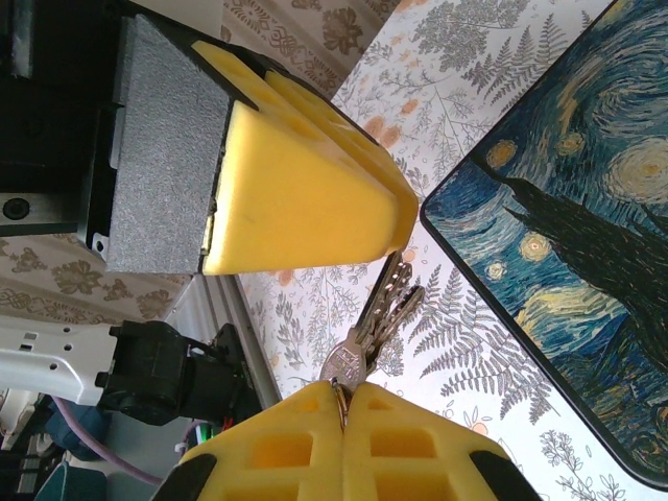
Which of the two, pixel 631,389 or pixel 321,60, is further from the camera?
Pixel 321,60.
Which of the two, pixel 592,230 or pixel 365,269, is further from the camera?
Pixel 365,269.
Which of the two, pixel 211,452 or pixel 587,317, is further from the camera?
Pixel 587,317.
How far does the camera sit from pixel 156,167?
8.5 cm.
